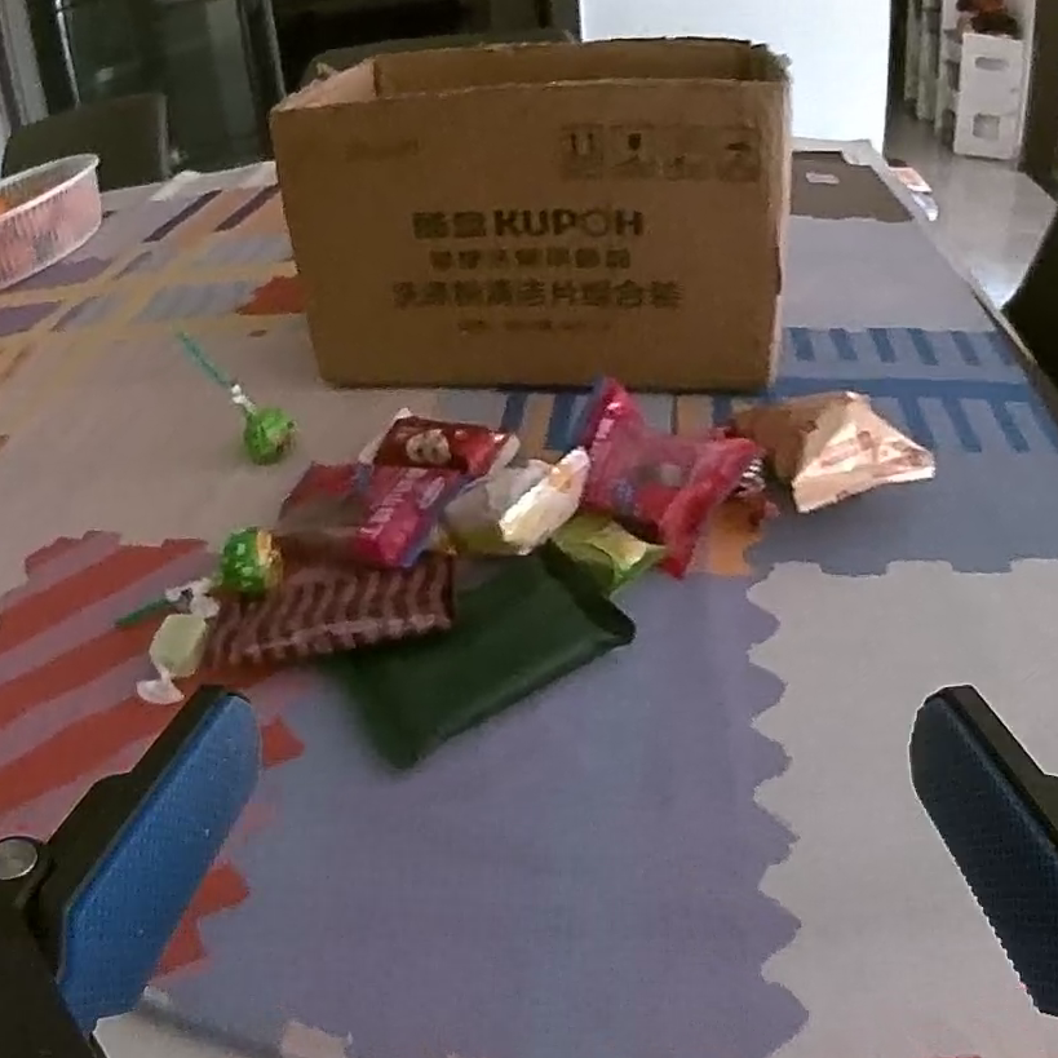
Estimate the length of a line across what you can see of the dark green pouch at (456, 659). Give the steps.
Actual size ≈ 9.0 cm
Edges: (359, 716), (592, 582)
Apparent size = √((592 - 359)² + (716 - 582)²) = 269 px
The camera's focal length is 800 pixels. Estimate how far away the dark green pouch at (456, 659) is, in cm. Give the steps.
Depth = focal length · actual size / apparent size = 800 · 9.0 / 269 = 26.8 cm
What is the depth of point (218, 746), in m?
0.093
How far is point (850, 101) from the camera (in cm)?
139.1
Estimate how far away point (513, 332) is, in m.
0.370
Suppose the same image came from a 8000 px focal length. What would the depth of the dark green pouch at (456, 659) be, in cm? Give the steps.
Depth = focal length · actual size / apparent size = 8000 · 9.0 / 269 = 267.7 cm
